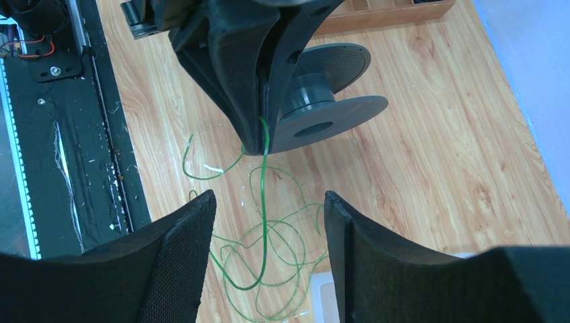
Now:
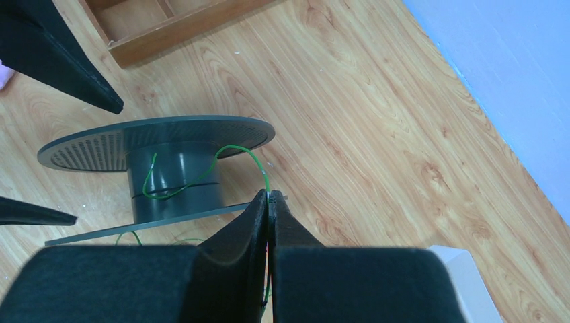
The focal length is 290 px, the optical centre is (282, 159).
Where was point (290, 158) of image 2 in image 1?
[371, 142]
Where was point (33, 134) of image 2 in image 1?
hidden
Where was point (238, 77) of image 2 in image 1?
hidden
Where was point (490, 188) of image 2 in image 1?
[532, 226]
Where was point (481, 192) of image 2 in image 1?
[523, 227]
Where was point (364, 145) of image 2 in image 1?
[431, 152]
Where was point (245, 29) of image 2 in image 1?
[364, 40]
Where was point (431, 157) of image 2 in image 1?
[485, 182]
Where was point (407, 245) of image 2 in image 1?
[445, 244]
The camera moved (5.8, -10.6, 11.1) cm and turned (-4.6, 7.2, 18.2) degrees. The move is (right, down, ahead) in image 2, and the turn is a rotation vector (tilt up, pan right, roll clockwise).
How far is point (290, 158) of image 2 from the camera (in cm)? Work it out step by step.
Same point in image 1: (371, 142)
Lens distortion: small
Corrected for the turn = (371, 142) rotated by (4.6, -7.2, -18.2) degrees = (321, 99)
Shift in y = 99 − 158 = -59 px
Pixels from centre = 99 − 159 = -60 px
Depth = (focal length × move down − pixels from centre × move ahead) ÷ shift = (290 × (-10.6) − (-60) × 11.1) ÷ (-59) = (-3074 − (-666)) ÷ (-59) = -2408 ÷ (-59) = 40.8 cm
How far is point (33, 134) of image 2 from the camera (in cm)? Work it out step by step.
Same point in image 1: hidden, so can't triangulate
Depth ≈ 34.2 cm
